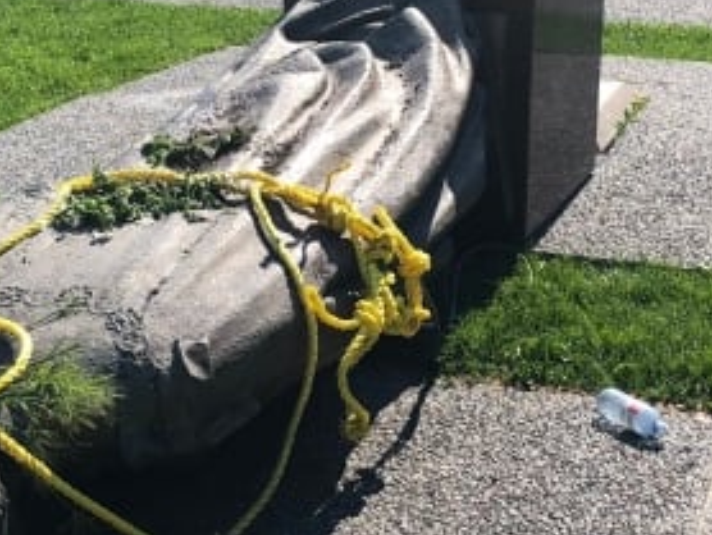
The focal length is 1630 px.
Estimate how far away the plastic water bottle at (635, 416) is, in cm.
438.3
